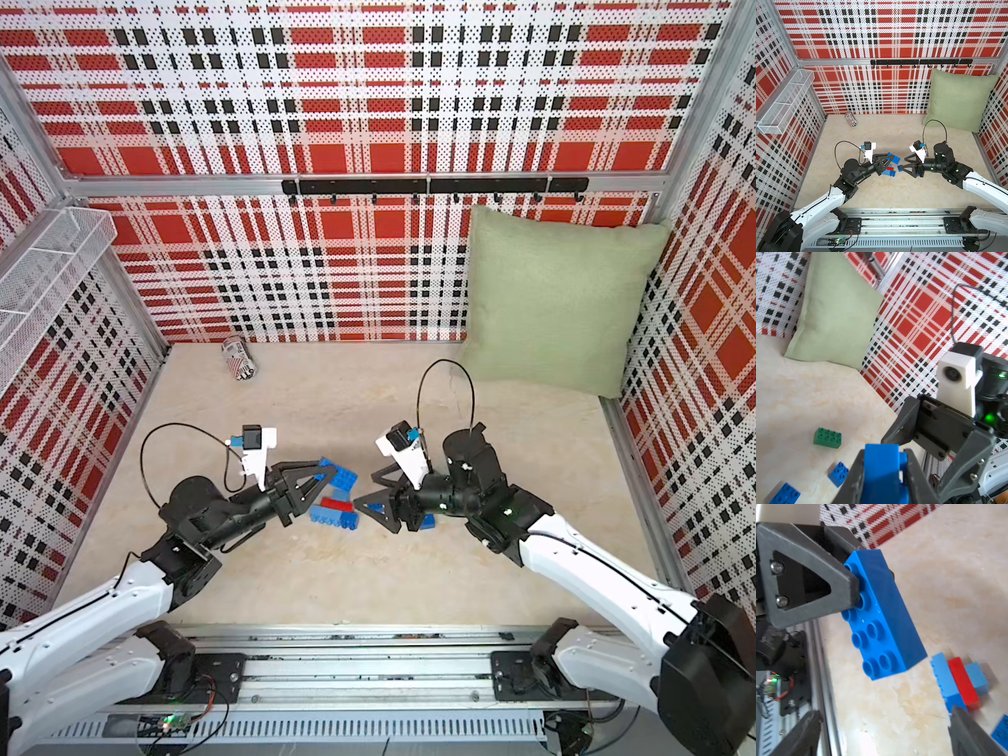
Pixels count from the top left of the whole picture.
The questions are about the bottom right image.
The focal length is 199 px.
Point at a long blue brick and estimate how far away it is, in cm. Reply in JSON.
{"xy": [882, 615], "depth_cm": 9.8}
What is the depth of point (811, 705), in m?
0.39
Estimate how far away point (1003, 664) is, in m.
0.30
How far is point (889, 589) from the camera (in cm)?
10.9
